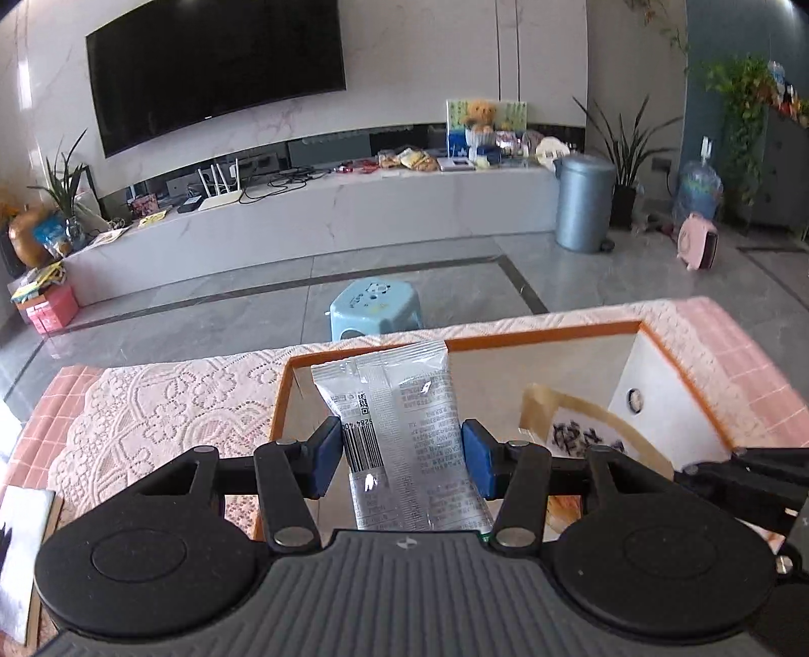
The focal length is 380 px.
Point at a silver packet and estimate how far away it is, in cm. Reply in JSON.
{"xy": [405, 435], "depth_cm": 13.4}
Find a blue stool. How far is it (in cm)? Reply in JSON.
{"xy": [374, 309], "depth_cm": 96.4}
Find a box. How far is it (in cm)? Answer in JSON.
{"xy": [653, 374], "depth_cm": 26.1}
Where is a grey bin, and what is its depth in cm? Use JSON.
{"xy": [584, 202], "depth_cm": 134.3}
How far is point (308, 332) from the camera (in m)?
1.165
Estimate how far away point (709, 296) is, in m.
1.185
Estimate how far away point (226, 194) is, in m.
1.450
